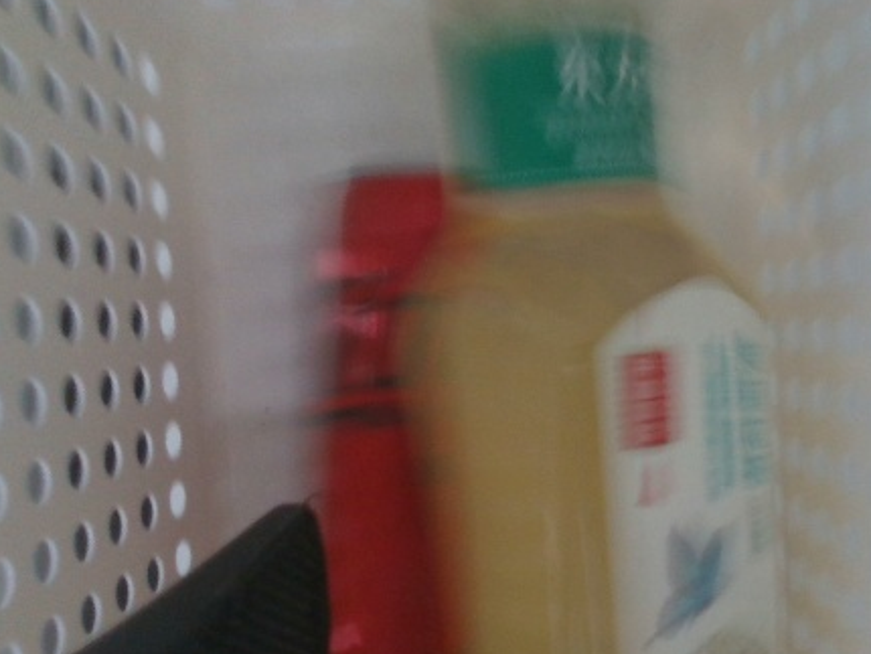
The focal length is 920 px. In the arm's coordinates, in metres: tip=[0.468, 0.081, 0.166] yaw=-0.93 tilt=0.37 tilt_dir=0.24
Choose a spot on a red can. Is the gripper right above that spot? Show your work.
Red can: pixel (375, 454)
Going straight down, the gripper lands at: (541, 473)
Error right in the picture ≈ -0.037 m
Error up in the picture ≈ 0.001 m
Picture right, in the arm's axes = (cos(yaw), sin(yaw)) = (cos(-0.93), sin(-0.93)) = (0.598, -0.802)
Picture up, in the arm's axes = (-sin(yaw), cos(yaw)) = (0.802, 0.598)
Move = error right · picture right + error up · picture up = -0.037 · (0.598, -0.802) + 0.001 · (0.802, 0.598) = (-0.021, 0.030) m
Goal = tip + move = (0.468, 0.081) + (-0.021, 0.030) = (0.447, 0.111) m
Distance to move = √((-0.021)² + 0.030²) = 0.037 m
Lined up (within 0.02 m)? 0.037 ≥ 0.02, so no
